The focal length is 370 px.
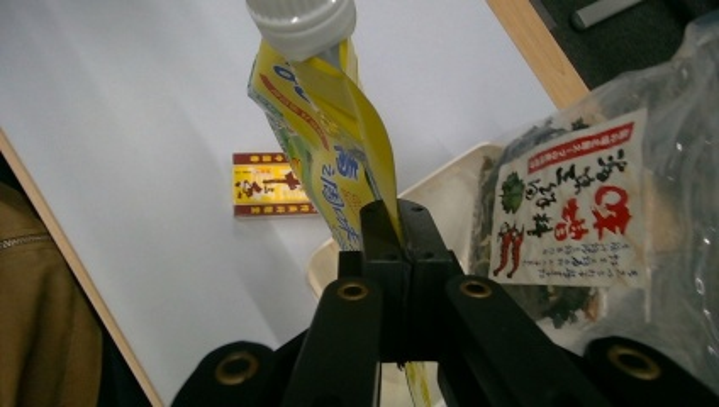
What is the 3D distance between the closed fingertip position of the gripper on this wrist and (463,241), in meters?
0.29

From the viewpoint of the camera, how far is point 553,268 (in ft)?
0.77

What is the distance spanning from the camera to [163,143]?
1.135 ft

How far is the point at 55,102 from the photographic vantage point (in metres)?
0.33

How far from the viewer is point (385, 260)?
0.08 meters

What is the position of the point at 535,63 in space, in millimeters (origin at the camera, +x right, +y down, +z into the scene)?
(214, -171, 445)

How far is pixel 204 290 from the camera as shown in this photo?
332mm

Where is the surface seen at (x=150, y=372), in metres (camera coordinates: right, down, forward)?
(-0.179, 0.144, 0.314)

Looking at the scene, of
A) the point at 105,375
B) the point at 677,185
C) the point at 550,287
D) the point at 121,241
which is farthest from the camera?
the point at 105,375

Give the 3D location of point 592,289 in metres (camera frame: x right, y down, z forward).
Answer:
(0.133, 0.049, 0.209)

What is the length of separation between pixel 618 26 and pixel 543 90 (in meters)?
1.33

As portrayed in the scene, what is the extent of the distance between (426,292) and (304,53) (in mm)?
64

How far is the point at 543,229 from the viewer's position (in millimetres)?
249

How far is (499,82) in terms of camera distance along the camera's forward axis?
1.393 ft

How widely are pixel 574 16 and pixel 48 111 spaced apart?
1.58 m

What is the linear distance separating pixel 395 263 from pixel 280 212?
0.862ft

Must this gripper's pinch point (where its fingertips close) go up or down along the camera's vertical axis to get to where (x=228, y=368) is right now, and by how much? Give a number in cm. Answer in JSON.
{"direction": "down", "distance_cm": 1.8}

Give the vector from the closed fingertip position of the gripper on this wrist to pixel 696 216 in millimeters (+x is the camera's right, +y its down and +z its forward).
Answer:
(145, -1, 55)

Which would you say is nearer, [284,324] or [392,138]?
[284,324]

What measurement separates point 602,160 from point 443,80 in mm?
228

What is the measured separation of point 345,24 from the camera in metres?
0.09

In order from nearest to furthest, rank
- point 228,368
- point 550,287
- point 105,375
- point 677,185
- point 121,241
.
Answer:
point 228,368 → point 677,185 → point 550,287 → point 121,241 → point 105,375

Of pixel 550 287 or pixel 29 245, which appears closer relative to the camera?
pixel 550 287

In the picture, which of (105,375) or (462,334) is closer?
(462,334)

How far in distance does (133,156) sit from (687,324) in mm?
407

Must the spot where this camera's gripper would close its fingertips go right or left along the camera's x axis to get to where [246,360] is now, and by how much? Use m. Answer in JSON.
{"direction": "left", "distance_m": 0.026}

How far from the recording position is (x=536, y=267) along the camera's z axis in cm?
24.8
